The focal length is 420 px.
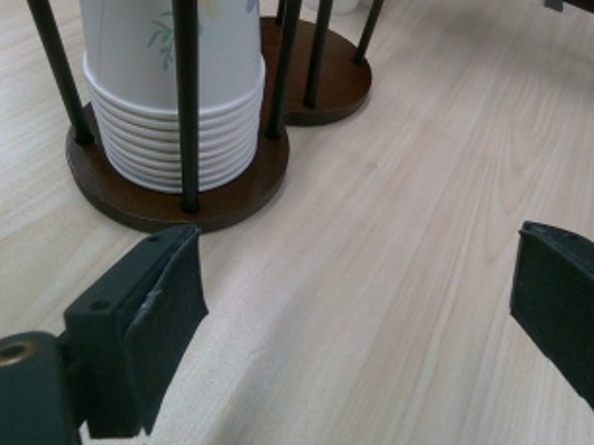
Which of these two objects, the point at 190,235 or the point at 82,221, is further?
the point at 82,221

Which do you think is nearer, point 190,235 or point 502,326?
point 190,235

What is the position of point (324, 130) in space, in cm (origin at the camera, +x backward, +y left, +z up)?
(-25.3, -1.7, 5.5)

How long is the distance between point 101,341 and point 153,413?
19 millimetres

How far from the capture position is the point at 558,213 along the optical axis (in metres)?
0.241

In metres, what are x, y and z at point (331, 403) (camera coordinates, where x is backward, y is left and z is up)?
(-0.158, -0.013, -0.068)

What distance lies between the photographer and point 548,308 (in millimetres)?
82

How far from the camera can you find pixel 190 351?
162 millimetres

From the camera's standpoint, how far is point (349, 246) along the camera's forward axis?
20.4 centimetres

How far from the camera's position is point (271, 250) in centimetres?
19.5

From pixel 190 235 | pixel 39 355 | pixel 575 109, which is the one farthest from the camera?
pixel 575 109

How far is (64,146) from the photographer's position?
0.214 meters

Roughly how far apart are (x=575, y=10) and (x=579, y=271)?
1.675 ft

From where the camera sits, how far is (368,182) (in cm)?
23.2

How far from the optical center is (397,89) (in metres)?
0.293

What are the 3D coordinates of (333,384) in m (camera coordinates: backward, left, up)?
(-0.162, -0.014, -0.063)

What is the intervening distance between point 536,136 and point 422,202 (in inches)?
4.88

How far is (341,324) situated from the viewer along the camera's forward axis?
178 mm

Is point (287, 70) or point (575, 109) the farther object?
point (575, 109)

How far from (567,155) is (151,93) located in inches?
10.59

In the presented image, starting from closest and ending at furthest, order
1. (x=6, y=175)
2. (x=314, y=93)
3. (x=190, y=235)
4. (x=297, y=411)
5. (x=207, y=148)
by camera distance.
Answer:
1. (x=190, y=235)
2. (x=297, y=411)
3. (x=207, y=148)
4. (x=6, y=175)
5. (x=314, y=93)

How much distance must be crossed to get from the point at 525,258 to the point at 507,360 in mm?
113

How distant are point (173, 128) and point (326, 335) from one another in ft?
0.337
